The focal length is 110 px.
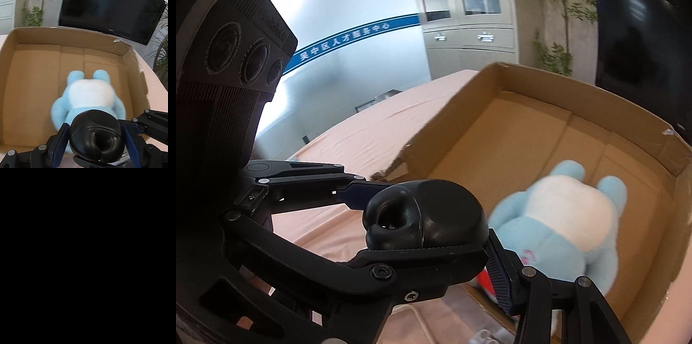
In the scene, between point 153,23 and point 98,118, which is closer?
point 98,118

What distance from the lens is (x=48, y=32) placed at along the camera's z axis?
31.6 centimetres

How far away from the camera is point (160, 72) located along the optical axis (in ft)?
3.727

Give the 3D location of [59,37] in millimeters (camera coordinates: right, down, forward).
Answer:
(-83, -156, 343)

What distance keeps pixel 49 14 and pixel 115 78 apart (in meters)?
1.097

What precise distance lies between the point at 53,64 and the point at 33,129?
0.196 metres

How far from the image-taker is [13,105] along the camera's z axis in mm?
248

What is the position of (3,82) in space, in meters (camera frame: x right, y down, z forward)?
(-0.226, -0.008, 0.253)

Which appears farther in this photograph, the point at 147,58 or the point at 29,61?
the point at 147,58

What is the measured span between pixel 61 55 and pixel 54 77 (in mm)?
87

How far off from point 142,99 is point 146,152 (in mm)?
263

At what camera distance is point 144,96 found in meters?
0.282

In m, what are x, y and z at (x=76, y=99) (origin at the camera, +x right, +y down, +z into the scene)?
(-0.015, 0.032, 0.229)

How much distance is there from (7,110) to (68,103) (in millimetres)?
171

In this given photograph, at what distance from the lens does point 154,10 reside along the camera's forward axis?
806 mm

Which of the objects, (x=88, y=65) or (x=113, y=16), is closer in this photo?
(x=88, y=65)

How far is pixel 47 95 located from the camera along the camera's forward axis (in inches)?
11.29

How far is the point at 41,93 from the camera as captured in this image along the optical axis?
11.21 inches

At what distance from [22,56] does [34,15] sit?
962 mm

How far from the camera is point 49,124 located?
0.835ft

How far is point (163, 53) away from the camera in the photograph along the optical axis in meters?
1.123

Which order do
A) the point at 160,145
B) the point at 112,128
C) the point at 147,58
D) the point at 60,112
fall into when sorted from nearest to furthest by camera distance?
the point at 112,128
the point at 60,112
the point at 160,145
the point at 147,58

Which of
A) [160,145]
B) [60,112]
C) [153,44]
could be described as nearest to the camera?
[60,112]
